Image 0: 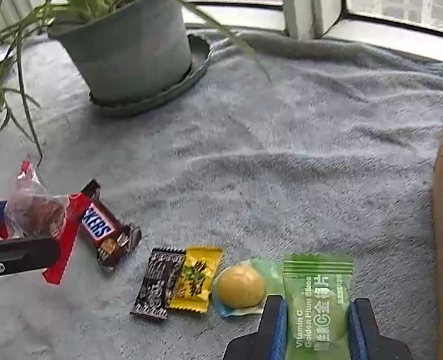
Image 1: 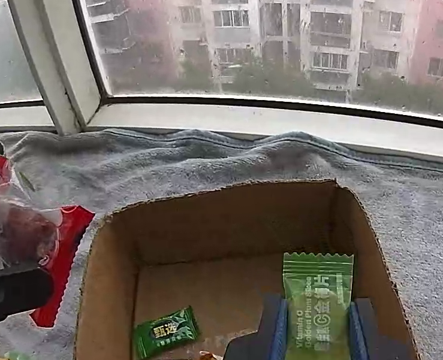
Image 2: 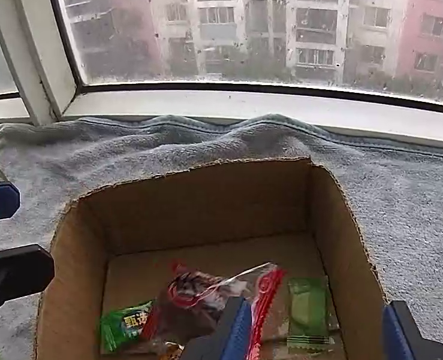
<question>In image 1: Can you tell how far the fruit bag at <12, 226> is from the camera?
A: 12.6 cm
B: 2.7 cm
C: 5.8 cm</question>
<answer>A</answer>
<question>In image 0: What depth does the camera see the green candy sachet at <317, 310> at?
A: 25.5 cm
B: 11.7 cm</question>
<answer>B</answer>
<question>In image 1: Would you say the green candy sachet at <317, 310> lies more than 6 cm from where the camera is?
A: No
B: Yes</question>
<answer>B</answer>
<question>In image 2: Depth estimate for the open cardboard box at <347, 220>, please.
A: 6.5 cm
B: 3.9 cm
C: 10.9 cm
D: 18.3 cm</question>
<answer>D</answer>
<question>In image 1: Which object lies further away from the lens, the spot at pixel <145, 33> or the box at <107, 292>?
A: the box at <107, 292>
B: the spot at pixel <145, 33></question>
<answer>B</answer>
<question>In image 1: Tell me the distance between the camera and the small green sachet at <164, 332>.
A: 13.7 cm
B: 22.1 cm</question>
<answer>B</answer>
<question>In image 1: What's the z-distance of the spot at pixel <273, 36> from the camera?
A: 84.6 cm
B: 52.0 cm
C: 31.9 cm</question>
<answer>C</answer>
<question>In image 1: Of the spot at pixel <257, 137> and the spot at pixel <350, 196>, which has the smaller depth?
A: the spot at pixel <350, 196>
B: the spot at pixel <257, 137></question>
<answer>A</answer>
